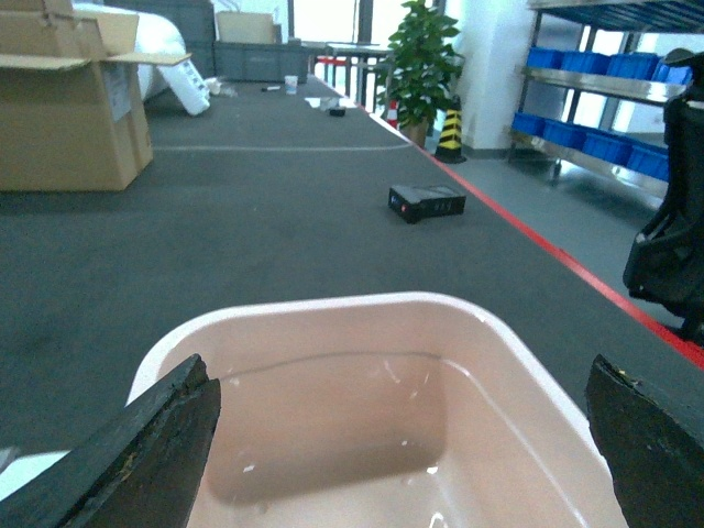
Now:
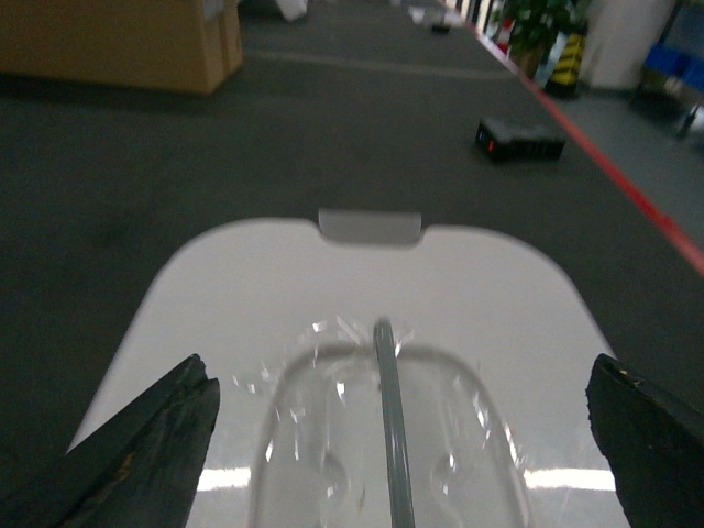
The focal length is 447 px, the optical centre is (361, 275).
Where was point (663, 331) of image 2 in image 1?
[584, 346]
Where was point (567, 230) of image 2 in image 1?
[484, 272]
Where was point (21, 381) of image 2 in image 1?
out of view
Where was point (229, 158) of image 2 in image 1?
[154, 249]
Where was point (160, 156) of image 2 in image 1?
[78, 256]
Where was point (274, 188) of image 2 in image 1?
[205, 272]
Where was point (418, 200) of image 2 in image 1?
[347, 265]
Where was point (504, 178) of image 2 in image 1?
[420, 235]
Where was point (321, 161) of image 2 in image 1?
[248, 240]
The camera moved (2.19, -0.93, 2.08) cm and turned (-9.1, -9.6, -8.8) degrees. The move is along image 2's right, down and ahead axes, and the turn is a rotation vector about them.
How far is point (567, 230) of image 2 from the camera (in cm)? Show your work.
Match in image 1: (484, 272)
Lens distortion: small
With the camera's turn undone = (484, 272) rotated by (9.1, 9.6, 8.8) degrees = (576, 224)
Parallax in x = 576 − 567 = 9 px, too small to triangulate
Depth by eye ≈ 63.4 cm
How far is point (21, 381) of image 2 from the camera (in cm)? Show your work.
Match in image 1: out of view, so can't triangulate
Depth by eye ≈ 36.2 cm
